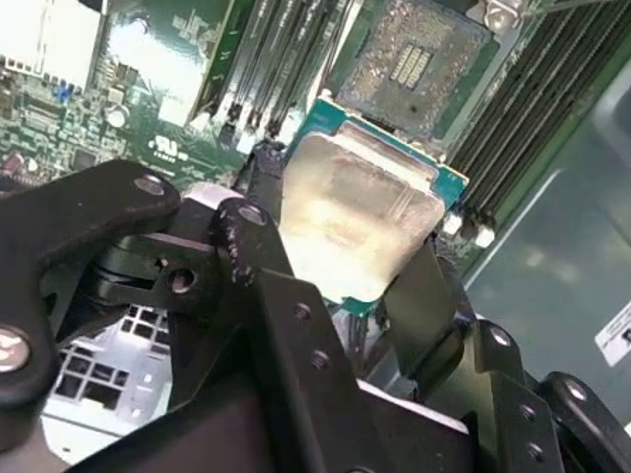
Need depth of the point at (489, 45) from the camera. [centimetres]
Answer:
Approximately 25.8 cm.
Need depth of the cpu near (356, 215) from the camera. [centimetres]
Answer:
Approximately 14.5 cm.
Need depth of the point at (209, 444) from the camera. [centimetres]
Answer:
Approximately 6.6 cm.
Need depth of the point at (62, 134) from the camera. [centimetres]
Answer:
Approximately 28.5 cm.
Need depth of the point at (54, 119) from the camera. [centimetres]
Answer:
Approximately 28.0 cm.
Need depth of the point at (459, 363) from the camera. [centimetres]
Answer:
Approximately 11.4 cm.
